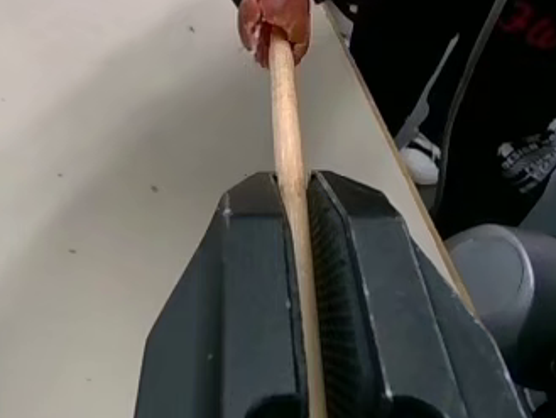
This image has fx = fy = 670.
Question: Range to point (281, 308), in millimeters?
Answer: 66

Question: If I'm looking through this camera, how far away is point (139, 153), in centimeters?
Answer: 28.3

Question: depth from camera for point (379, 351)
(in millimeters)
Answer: 63

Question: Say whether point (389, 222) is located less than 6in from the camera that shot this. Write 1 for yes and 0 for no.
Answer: 1

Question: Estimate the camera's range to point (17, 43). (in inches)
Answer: 12.9

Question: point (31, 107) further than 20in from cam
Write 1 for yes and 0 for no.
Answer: 0

